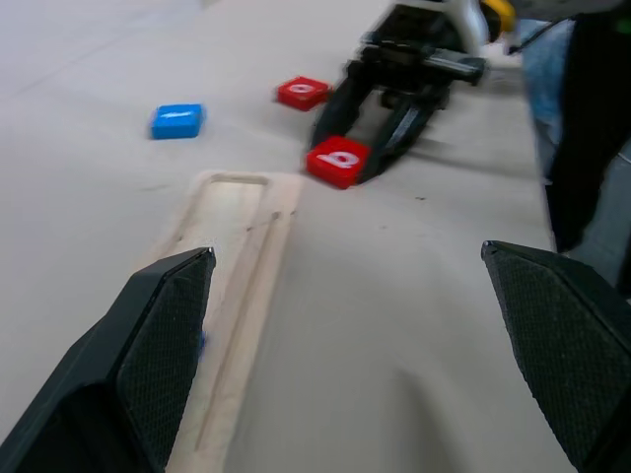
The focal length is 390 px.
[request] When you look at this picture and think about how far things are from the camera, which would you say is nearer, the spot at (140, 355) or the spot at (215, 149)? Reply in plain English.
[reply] Closer: the spot at (140, 355)
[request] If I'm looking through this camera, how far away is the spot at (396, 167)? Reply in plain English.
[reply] 9.1 in.
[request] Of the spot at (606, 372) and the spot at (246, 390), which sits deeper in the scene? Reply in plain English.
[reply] Probably the spot at (246, 390).
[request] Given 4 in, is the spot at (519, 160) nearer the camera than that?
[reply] No.
